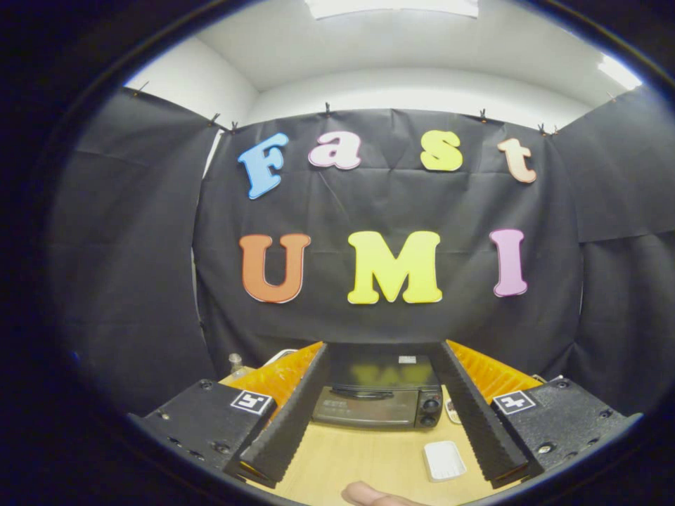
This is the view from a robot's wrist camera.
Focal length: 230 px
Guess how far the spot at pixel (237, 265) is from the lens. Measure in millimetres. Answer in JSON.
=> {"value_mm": 952}
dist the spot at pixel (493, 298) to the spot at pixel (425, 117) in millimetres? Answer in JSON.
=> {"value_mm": 1010}
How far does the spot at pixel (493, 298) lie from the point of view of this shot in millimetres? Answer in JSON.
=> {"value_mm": 694}
